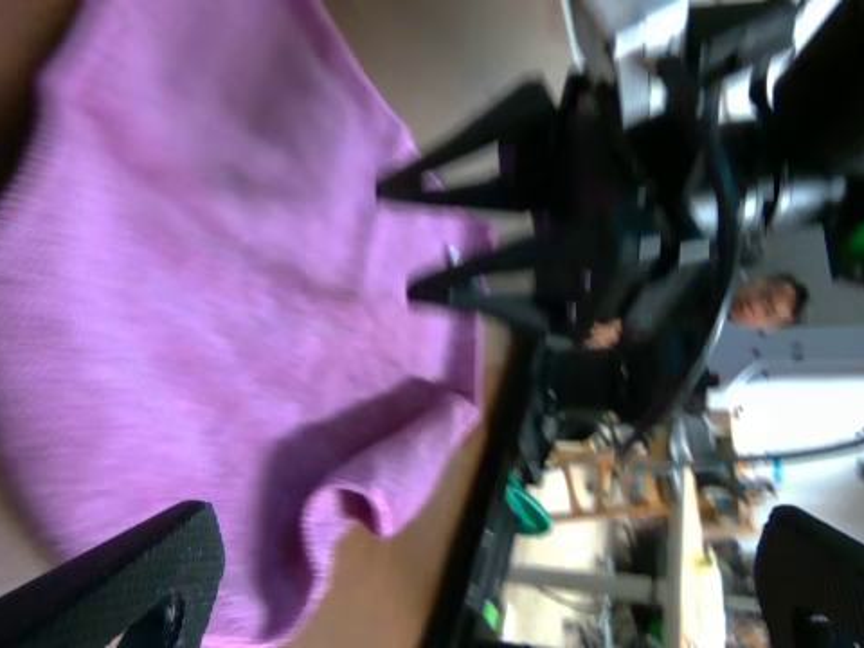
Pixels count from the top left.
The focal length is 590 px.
- What distance lies between the purple microfibre cloth at column 204, row 359 and the tips of the gripper? Roughly is fine.
- 0.18 m.
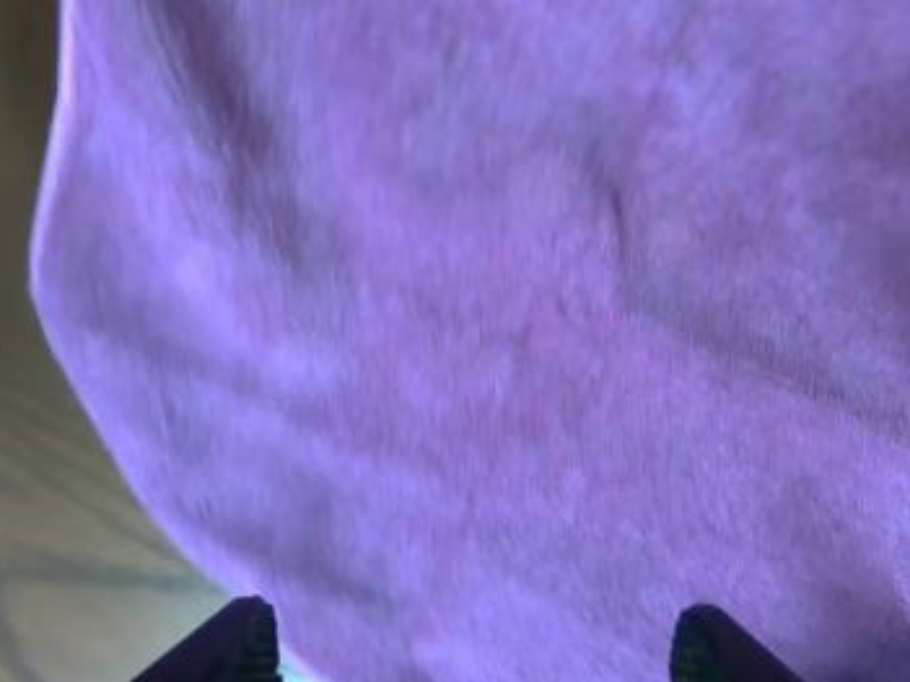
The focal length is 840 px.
- What distance lies between the purple microfibre cloth at column 667, row 255 and the tips of the gripper? Roughly is fine.
- 0.16 m.
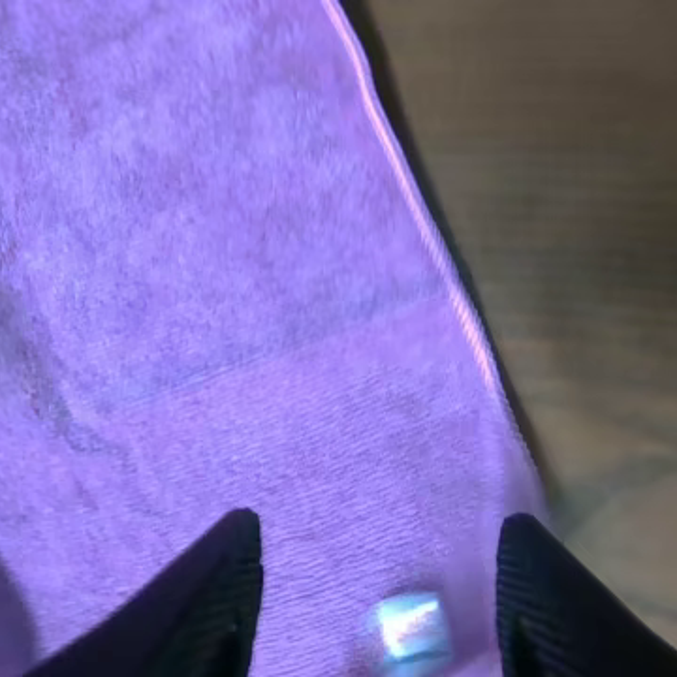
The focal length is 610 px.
- What distance lies between the purple microfibre cloth at column 130, row 326 and the tips of the gripper? Roughly is fine.
- 0.16 m.
